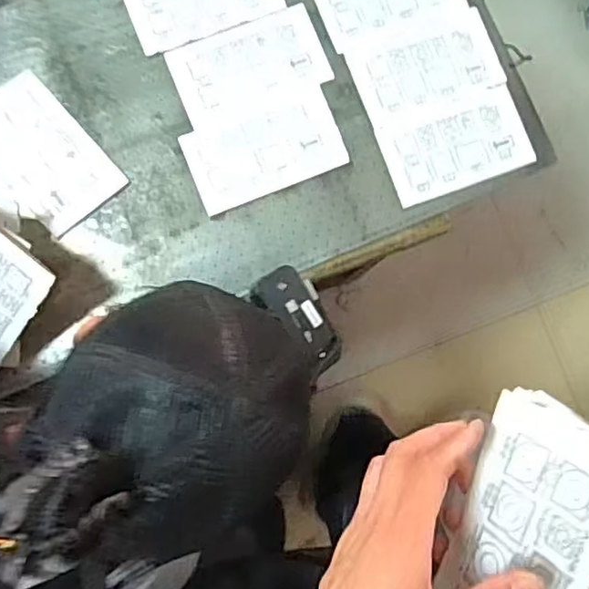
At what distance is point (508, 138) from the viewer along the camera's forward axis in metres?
0.675

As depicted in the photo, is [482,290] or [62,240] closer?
[62,240]

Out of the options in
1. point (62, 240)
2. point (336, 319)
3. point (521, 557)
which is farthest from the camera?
point (336, 319)

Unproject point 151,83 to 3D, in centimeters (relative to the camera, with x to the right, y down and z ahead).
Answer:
(-15.6, -23.2, 67.6)

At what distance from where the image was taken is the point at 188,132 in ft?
2.201

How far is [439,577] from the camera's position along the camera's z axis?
1.305 ft

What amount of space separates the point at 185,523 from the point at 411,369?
38.66 inches

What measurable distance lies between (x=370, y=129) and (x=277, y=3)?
18.0cm

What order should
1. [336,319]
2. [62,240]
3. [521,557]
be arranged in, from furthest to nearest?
1. [336,319]
2. [62,240]
3. [521,557]

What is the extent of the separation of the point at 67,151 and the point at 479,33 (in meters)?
0.478

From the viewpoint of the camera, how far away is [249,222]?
670 mm

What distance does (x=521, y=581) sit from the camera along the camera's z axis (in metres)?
0.308

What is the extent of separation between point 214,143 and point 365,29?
21.5 centimetres

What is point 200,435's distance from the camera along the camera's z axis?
15.19 inches

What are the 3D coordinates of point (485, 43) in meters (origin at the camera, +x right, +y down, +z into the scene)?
(0.220, -0.290, 0.684)

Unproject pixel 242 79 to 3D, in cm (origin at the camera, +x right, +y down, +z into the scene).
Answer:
(-5.8, -23.8, 67.7)

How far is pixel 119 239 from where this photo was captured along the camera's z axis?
26.21 inches

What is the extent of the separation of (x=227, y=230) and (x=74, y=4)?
1.004ft

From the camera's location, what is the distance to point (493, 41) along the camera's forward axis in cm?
68.5

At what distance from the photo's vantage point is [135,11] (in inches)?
26.80

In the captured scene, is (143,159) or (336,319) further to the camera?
(336,319)

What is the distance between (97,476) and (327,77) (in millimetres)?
485

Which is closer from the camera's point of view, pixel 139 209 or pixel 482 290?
pixel 139 209
